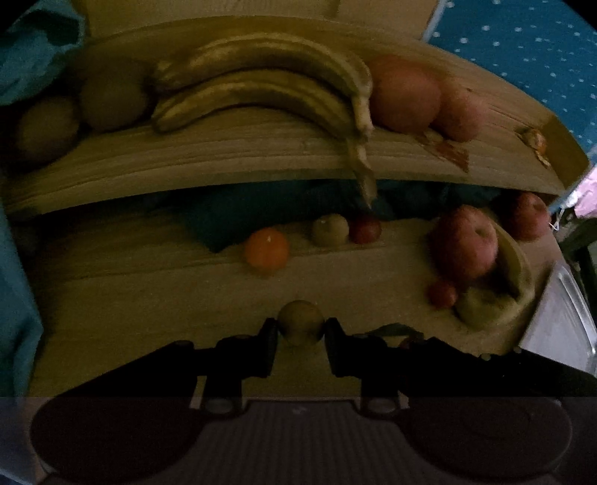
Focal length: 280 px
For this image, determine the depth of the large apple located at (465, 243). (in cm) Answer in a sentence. The camera is separated from the large apple located at (465, 243) by 19.7 cm.
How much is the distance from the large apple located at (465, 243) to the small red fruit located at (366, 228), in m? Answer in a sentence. Measured in 3D, the distance from the large apple located at (465, 243) to the small red fruit located at (366, 228) is 0.085 m.
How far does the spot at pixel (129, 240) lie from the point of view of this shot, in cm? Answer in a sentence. Along the camera's viewing axis, the spot at pixel (129, 240) is 19.4 cm out.
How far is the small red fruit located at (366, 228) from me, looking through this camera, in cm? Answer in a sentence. Relative to the camera, the small red fruit located at (366, 228) sits at a depth of 21.9 cm.
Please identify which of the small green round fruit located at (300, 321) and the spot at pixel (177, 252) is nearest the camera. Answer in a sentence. Comparing how far the small green round fruit located at (300, 321) and the spot at pixel (177, 252) are from the camera, the nearer is the small green round fruit located at (300, 321).
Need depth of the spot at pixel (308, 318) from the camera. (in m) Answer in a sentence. The estimated depth of the spot at pixel (308, 318) from the camera is 0.158 m.
